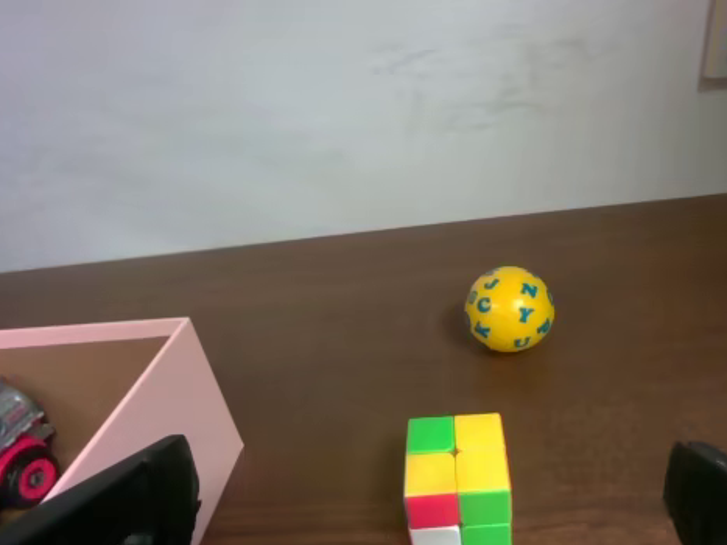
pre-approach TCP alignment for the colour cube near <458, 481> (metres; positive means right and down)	(0.009, 0.111)
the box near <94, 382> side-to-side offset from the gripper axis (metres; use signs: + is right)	-0.209
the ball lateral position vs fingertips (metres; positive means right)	0.049
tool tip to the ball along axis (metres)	0.246
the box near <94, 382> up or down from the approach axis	down
